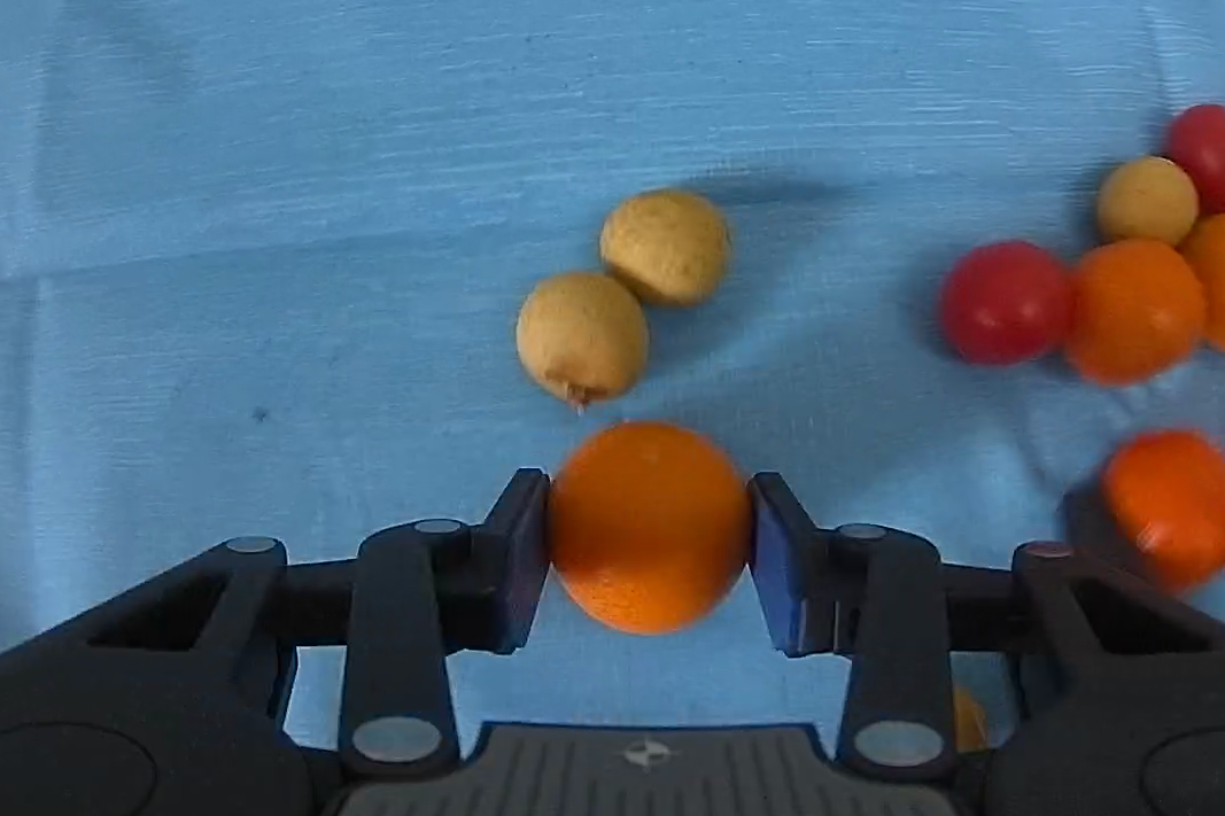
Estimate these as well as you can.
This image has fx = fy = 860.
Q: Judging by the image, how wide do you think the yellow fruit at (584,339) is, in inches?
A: Best guess: 1.0 inches.
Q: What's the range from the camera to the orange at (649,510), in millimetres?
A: It's about 125 millimetres away.
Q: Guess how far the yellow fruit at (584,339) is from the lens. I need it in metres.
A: 0.161 metres.
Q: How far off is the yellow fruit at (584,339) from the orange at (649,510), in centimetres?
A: 4.5 centimetres
